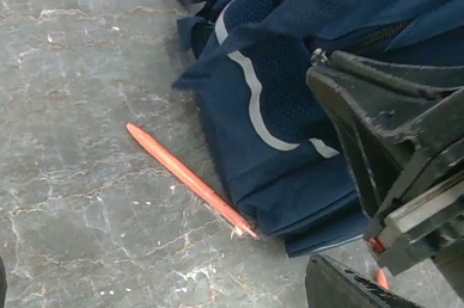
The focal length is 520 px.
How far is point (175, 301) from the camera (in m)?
0.409
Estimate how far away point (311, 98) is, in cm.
30.7
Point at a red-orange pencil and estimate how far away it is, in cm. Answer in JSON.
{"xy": [145, 139], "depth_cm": 42.2}
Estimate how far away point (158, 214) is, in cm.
42.0
